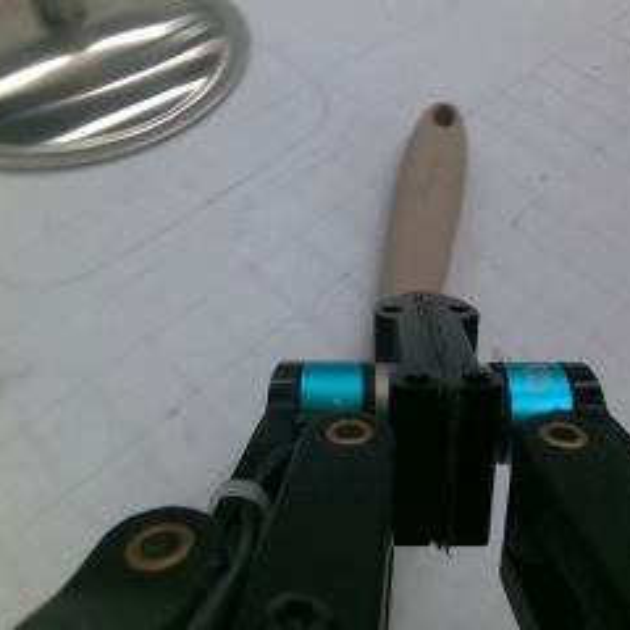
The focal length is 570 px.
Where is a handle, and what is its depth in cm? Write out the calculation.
Pixel: (421, 219)
Endpoints: (391, 198), (461, 210)
Span in pixels = sqrt((461 - 391)^2 + (210 - 198)^2) = 71 px
Physical span: about 2.5 cm
Depth = focal length * physical span / span in pixels = 570 * 2.5 / 71 = 20.1 cm
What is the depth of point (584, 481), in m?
0.060
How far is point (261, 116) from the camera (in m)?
0.229
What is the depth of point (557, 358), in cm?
17.4
